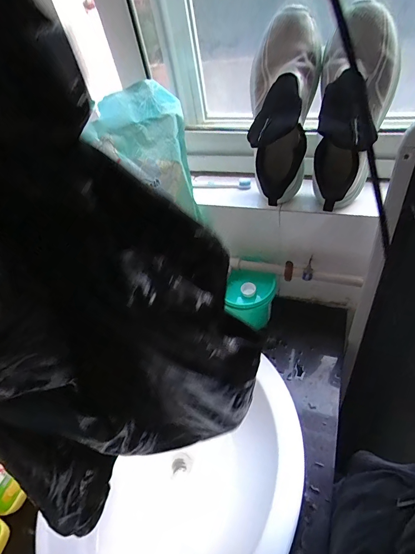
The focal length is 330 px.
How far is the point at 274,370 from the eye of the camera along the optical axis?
68.1 centimetres

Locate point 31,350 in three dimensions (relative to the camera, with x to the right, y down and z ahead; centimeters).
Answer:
(-10.4, 4.3, 19.7)

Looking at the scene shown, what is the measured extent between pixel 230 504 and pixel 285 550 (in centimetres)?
12.4

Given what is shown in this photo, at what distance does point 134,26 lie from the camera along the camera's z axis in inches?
23.10

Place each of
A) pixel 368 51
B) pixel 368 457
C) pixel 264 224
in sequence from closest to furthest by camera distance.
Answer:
pixel 368 51, pixel 368 457, pixel 264 224

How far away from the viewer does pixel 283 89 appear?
0.512m

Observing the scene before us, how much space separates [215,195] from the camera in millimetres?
717

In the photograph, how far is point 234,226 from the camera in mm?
687

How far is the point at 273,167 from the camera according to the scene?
0.585m

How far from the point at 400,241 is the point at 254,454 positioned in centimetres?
47.9

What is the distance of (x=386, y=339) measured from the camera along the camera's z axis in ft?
2.479

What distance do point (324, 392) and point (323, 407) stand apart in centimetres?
2.9

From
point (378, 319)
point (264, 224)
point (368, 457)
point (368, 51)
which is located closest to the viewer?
point (368, 51)

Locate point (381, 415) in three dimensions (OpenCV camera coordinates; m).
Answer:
(0.435, 0.346, 0.821)

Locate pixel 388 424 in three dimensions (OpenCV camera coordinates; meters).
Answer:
(0.451, 0.367, 0.817)

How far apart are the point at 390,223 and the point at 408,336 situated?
33.1 cm

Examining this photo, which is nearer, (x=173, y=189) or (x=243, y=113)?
(x=173, y=189)

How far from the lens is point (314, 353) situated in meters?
0.715

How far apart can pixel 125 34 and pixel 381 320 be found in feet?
2.456

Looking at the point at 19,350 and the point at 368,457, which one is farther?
the point at 368,457

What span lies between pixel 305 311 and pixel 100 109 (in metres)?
0.597

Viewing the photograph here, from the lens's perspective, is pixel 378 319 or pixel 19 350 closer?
pixel 19 350

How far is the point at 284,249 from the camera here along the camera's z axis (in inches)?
27.22
